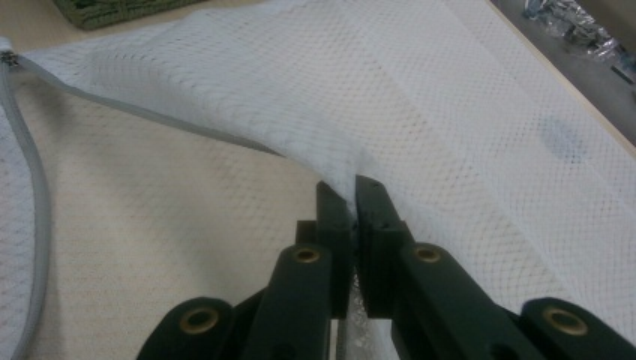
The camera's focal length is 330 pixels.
Operator: Which object has the greater depth, the surface at [519, 96] or the surface at [246, 261]?
(a) the surface at [246, 261] (b) the surface at [519, 96]
Robot: b
Operator: How much distance separates the camera from the surface at [171, 225]?
(a) 95 millimeters (b) 178 millimeters
Robot: b
Operator: From the camera's point of view, is the surface at [378, 27] more than 180 millimeters away?
(a) No (b) Yes
Robot: b
Operator: I need the depth offset of the surface at [438, 240] relative to the surface at [71, 132], please.
(a) 22 millimeters (b) 99 millimeters (c) 60 millimeters (d) 36 millimeters
Robot: d
Operator: So how far away from us is the surface at [329, 204] in this picture?
(a) 91 millimeters (b) 40 millimeters (c) 60 millimeters (d) 139 millimeters
Robot: a
